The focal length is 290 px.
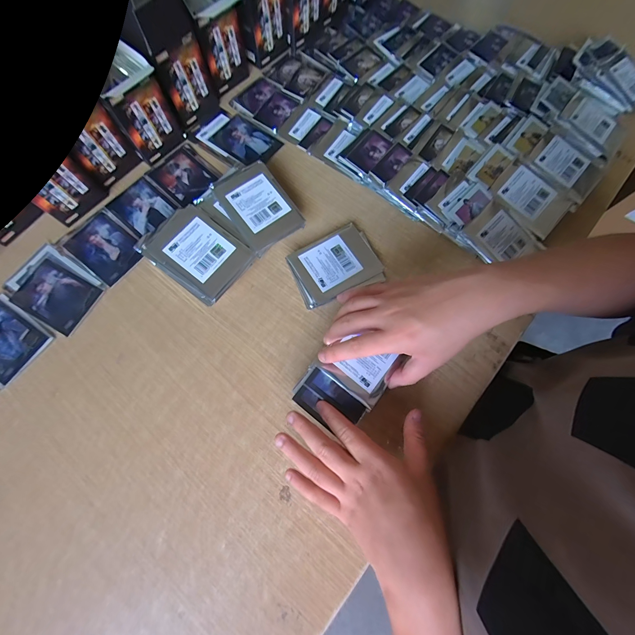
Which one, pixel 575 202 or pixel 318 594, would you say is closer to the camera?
pixel 318 594

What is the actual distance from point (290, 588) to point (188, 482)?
149mm

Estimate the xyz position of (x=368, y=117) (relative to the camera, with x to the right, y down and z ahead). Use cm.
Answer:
(7.9, -31.4, 45.5)

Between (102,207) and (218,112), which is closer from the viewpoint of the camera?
(102,207)

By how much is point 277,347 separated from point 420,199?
0.281 metres

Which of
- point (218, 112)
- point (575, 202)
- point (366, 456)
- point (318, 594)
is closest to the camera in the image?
point (366, 456)

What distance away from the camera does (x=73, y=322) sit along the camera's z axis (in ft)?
1.196

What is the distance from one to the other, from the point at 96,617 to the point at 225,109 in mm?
665

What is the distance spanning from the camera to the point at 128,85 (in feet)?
1.144

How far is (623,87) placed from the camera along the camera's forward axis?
46.5 centimetres

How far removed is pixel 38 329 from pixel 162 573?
0.317 metres

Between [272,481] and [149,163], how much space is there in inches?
18.51

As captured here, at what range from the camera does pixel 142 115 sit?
0.380 metres

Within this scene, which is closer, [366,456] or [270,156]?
[366,456]

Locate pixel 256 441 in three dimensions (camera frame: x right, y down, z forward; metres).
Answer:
(-0.070, 0.143, 0.332)

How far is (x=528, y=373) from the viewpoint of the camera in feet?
1.115

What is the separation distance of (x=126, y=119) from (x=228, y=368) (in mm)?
343

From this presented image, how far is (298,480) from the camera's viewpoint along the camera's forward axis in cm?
29.1

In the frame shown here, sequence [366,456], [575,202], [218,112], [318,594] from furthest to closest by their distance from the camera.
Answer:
[218,112], [575,202], [318,594], [366,456]

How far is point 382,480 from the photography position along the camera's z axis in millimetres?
251

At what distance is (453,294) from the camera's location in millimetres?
257

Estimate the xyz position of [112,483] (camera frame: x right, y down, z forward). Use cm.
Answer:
(-22.4, 18.1, 31.7)

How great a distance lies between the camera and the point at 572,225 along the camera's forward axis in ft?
1.361
